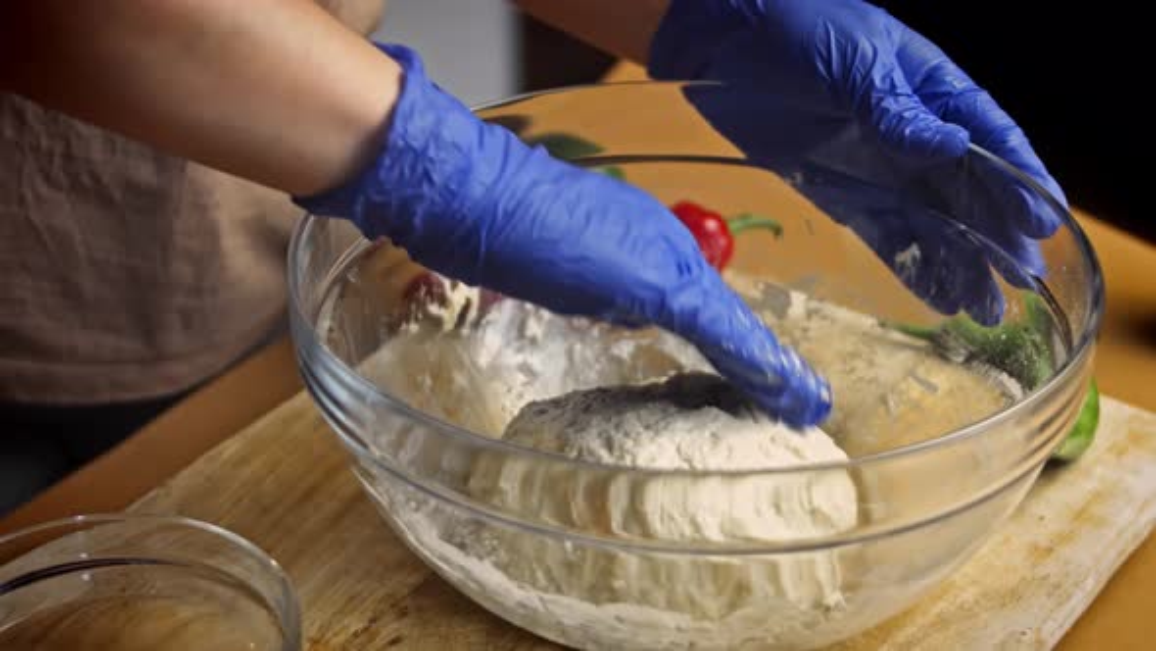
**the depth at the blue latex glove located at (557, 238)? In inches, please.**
31.9 in

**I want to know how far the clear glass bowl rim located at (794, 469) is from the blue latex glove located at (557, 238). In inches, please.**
5.5 in

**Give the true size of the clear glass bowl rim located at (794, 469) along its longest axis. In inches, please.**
11.6 in

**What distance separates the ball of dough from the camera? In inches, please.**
29.6 in

